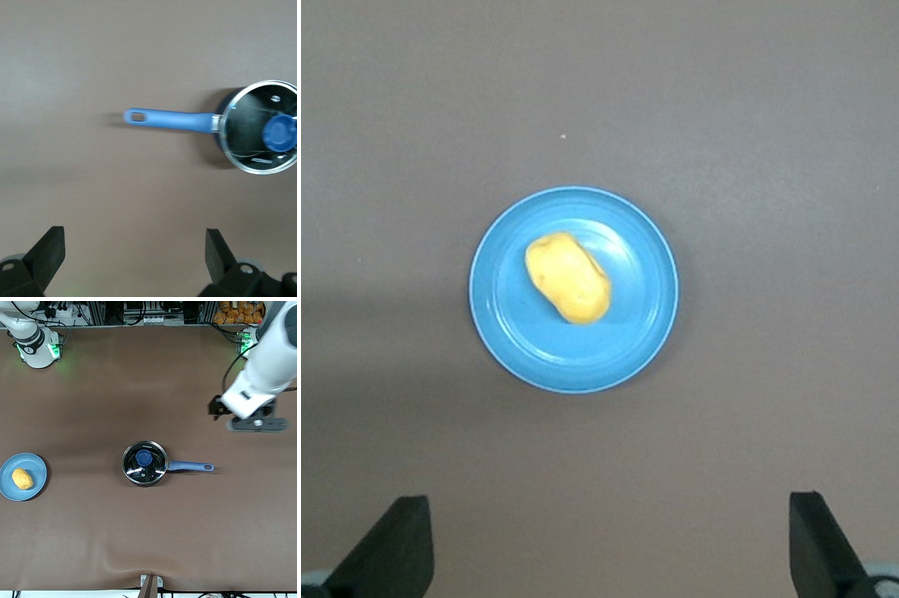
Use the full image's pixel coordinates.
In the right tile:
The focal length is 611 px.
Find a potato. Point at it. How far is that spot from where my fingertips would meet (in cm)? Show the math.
Where the fingertips would meet: pixel (611, 504), depth ≈ 16.4 cm
Potato: pixel (567, 282), depth ≈ 54.3 cm
Ahead = object depth − fingertip depth = 54.3 − 16.4 = 37.9 cm
Right of the fingertips ≈ -6.3 cm
Down from the fingertips ≈ -6.0 cm
Total distance = √(ahead² + right² + down²) = √(37.9² + (-6.3)² + (-6.0)²) = 38.9 cm
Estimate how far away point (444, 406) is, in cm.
60.3
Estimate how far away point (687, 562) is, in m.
0.627
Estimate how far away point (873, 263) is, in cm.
60.8
